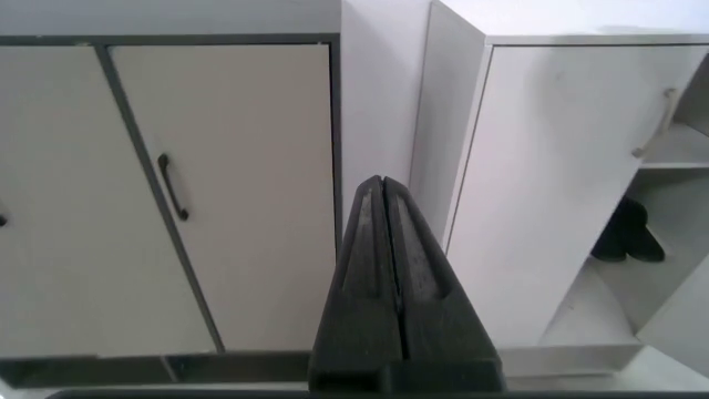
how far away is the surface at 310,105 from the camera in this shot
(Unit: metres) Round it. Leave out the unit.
0.40

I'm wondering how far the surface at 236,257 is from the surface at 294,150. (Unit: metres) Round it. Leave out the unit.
0.22

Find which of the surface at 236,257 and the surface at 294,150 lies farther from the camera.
surface at 236,257

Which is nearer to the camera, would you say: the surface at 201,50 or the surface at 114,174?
surface at 201,50

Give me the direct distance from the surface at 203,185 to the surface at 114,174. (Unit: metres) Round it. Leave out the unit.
0.11

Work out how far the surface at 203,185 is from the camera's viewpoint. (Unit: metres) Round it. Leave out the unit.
0.47

